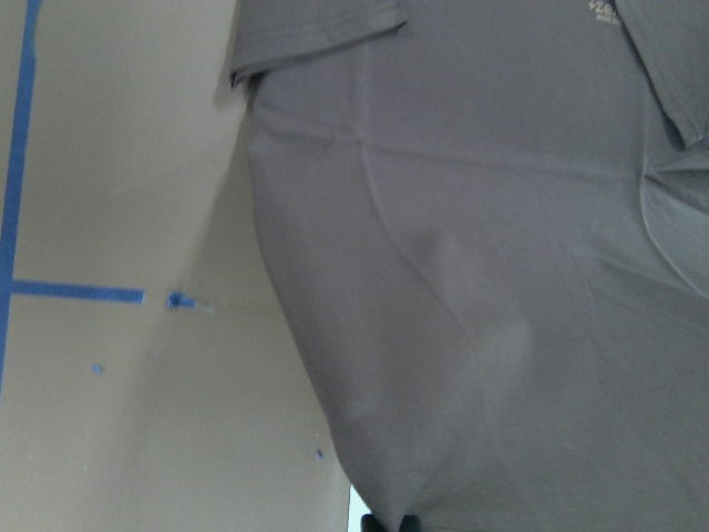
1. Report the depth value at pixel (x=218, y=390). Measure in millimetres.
That's 393 mm.
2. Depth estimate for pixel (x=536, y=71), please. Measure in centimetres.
The camera is 42.8 cm from pixel (x=536, y=71).
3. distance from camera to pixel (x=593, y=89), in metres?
I'd estimate 0.441 m.
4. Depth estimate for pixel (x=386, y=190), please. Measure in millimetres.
It's roughly 372 mm from the lens.
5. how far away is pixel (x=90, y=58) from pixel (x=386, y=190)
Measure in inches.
My estimate is 9.1 in.
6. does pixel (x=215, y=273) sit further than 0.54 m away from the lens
no
